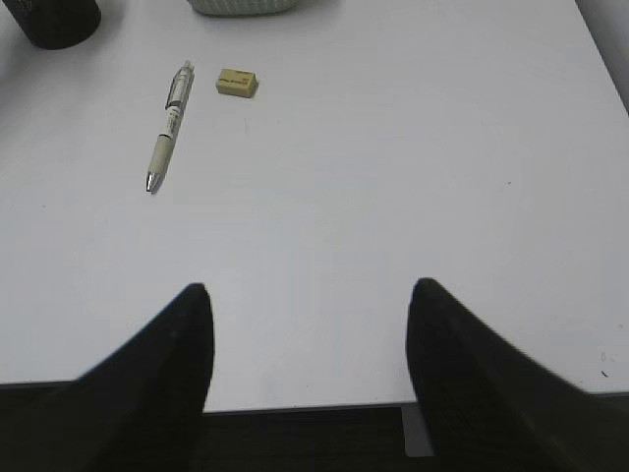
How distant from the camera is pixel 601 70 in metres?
0.419

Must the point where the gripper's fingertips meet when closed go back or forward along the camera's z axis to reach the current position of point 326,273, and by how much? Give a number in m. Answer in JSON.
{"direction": "forward", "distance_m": 0.222}

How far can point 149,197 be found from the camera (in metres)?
0.387

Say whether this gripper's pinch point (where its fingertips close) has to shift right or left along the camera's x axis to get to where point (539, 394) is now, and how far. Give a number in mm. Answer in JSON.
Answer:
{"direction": "right", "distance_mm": 34}

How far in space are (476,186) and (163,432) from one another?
1.073 ft

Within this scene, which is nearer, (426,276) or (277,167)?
(426,276)

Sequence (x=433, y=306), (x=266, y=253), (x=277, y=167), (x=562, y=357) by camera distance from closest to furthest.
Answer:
(x=433, y=306) → (x=562, y=357) → (x=266, y=253) → (x=277, y=167)

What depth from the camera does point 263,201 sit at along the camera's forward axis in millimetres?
377

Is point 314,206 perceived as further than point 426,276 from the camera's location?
Yes

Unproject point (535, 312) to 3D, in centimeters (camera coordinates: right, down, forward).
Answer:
(14.4, 6.2, 32.0)

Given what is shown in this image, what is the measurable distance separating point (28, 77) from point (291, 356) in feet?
1.228

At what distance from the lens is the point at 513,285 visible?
1.080 ft

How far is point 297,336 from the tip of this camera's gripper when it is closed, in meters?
0.209

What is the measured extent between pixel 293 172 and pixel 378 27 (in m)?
0.183

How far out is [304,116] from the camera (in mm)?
417

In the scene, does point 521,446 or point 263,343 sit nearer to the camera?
point 521,446

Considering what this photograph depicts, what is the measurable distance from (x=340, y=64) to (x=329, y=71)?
0.013 metres

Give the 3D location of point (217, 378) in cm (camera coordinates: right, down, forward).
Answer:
(-6.4, 10.4, 31.4)

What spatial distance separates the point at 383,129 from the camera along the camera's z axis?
404 mm

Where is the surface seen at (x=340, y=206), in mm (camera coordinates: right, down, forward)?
(18, -8, 369)

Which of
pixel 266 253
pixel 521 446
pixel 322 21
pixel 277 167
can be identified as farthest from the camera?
pixel 322 21

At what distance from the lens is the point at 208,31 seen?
18.94 inches

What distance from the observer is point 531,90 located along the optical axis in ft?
1.353

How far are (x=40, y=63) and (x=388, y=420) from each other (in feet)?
1.485

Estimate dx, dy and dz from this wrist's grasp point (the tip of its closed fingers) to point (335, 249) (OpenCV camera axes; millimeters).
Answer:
(15, -3, 231)

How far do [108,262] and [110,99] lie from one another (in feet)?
0.546

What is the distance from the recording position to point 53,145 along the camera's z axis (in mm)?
421
